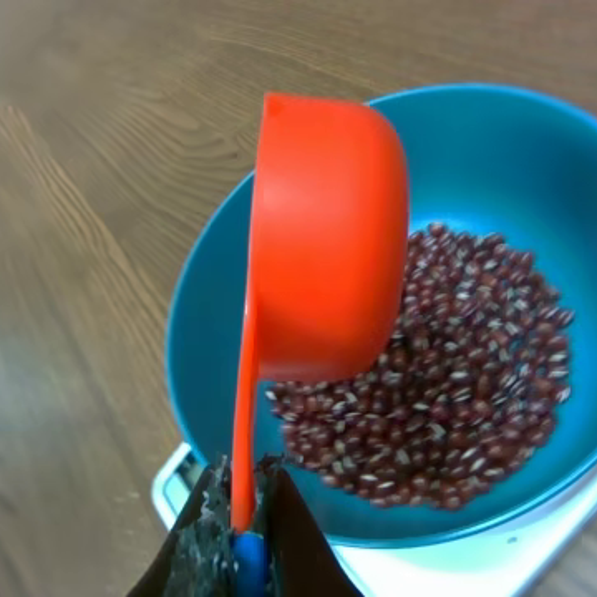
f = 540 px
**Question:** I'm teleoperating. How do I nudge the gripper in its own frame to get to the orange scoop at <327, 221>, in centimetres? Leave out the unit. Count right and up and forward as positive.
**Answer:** (1.3, 4.2, 2.5)

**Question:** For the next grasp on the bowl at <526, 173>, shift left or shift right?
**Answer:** right

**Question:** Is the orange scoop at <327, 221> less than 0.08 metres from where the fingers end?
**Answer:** Yes

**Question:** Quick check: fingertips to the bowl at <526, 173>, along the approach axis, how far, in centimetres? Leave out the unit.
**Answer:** 13.5

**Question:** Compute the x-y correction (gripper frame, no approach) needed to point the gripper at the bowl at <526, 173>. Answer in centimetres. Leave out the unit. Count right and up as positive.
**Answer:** (10.1, 2.9)

